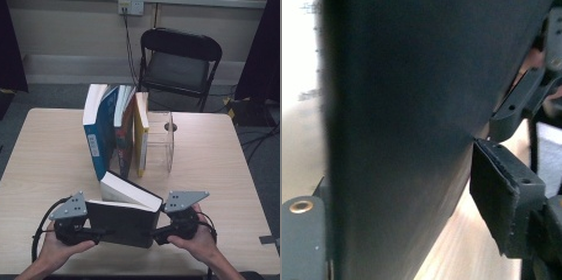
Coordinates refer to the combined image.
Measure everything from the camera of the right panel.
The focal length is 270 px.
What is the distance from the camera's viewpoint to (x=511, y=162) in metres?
0.085

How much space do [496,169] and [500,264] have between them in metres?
0.167

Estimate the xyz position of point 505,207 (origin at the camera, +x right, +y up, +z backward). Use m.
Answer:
(0.024, -0.019, -0.078)

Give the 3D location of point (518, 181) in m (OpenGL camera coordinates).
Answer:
(0.025, -0.011, -0.074)

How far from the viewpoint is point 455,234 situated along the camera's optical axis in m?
0.230

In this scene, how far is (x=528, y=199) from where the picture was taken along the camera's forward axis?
0.073 metres

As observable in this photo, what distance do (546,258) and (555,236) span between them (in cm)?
1.1

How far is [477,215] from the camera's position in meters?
0.251

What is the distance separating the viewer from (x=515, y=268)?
220 millimetres

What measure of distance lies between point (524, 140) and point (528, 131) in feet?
0.057

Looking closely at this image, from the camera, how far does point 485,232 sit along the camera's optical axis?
23.9 centimetres

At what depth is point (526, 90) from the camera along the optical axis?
0.449 ft

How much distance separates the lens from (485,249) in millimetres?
226

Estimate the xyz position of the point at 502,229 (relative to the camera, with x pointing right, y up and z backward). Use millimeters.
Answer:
(23, -27, -81)

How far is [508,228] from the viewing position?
0.077 metres
